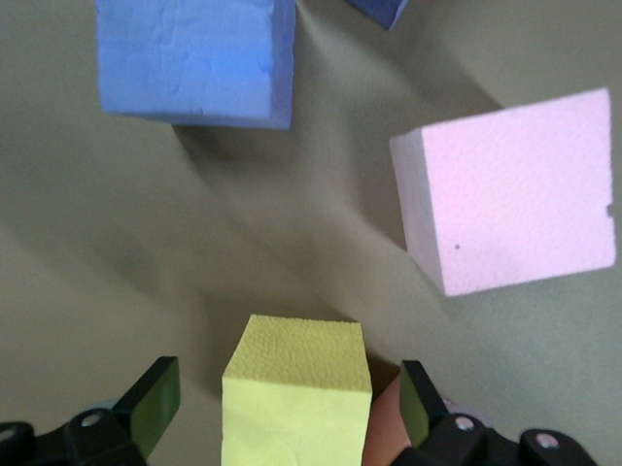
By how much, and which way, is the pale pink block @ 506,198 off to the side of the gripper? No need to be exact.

right by 7 cm

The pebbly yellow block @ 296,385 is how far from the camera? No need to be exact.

15 cm

